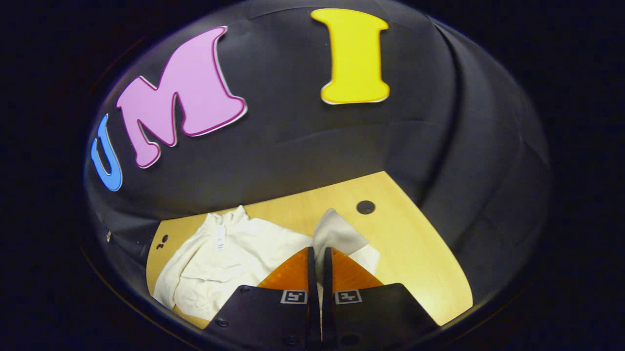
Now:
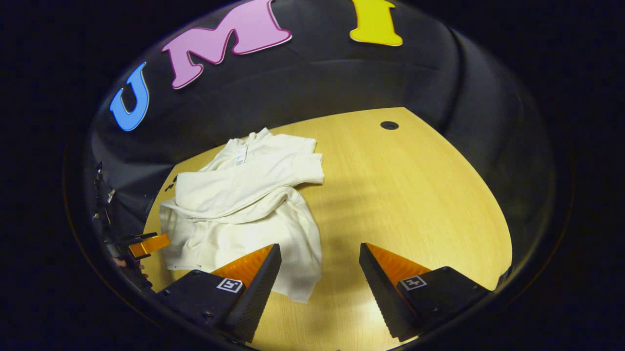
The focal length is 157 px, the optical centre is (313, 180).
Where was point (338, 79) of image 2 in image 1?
[309, 156]
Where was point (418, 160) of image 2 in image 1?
[390, 251]
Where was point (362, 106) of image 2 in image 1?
[338, 177]
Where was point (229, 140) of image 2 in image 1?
[208, 215]
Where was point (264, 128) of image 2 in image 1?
[240, 207]
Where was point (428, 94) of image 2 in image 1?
[413, 150]
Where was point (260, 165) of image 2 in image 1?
[239, 258]
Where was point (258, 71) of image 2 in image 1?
[220, 155]
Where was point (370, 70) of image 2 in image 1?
[346, 140]
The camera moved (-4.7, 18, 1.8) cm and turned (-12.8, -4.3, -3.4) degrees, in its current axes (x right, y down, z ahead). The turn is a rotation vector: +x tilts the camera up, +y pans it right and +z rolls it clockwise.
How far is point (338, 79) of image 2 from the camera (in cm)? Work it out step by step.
Match in image 1: (309, 156)
Lens distortion: too large to triangulate
Depth ≈ 37.4 cm
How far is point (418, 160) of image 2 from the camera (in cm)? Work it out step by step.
Match in image 1: (390, 251)
Lens distortion: too large to triangulate
Depth ≈ 29.8 cm
